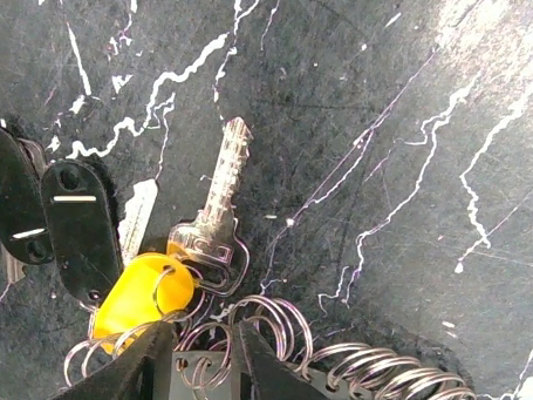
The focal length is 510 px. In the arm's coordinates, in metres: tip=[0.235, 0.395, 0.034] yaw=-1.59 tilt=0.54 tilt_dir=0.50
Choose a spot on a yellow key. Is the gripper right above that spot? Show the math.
Yellow key: at (152, 290)
Spot straight below the gripper: (213, 308)
Gap right in the image: about -0.015 m
Gap up in the image: about 0.011 m
Image right, in the arm's axes = (cos(yaw), sin(yaw)) = (cos(-1.59), sin(-1.59)) = (-0.019, -1.000)
Image up, in the arm's axes = (-sin(yaw), cos(yaw)) = (1.000, -0.019)
Move = gap right * image right + gap up * image up = -0.015 * (-0.019, -1.000) + 0.011 * (1.000, -0.019) = (0.011, 0.015) m
Target = tip + move = (0.235, 0.395) + (0.011, 0.015) = (0.246, 0.410) m
Distance to move = sqrt(0.011^2 + 0.015^2) = 0.019 m
Lined up (within 0.02 m)? 0.019 < 0.02, so yes
